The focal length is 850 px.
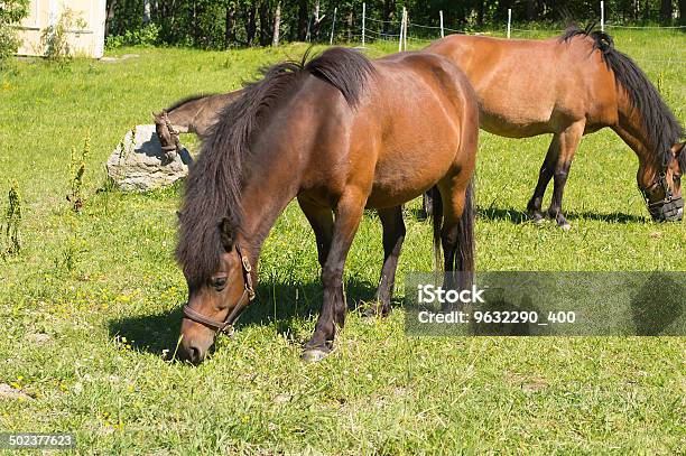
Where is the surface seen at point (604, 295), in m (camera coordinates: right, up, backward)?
(2.12, -0.54, -6.88)

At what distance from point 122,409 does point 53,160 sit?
895cm

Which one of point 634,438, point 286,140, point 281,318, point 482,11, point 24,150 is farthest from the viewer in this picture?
point 482,11

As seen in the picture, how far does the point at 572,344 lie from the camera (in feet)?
19.1

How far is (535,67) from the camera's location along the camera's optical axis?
9680mm

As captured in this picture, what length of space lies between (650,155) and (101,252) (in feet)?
20.1

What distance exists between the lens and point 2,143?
45.8 feet

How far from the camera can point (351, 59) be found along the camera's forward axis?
561cm

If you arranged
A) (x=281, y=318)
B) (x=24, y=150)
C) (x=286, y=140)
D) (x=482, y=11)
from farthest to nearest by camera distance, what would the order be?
(x=482, y=11) > (x=24, y=150) > (x=281, y=318) > (x=286, y=140)

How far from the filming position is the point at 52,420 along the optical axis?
434 cm

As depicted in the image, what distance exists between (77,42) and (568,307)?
21.7 m

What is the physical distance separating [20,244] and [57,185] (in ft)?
9.89

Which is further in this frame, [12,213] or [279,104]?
[12,213]

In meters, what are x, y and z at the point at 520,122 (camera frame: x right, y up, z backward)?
(2.03, 1.21, -9.73)

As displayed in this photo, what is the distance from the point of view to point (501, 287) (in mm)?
7082

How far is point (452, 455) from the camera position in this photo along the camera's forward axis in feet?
13.2

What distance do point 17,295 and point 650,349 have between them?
4601 mm

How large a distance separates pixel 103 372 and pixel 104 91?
51.9ft

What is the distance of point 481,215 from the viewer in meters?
9.76

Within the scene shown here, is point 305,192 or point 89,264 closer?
point 305,192

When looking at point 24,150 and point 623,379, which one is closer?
point 623,379

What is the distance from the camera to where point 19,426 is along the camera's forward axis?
427 cm

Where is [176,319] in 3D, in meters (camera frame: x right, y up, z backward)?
(-1.18, -0.65, -6.01)
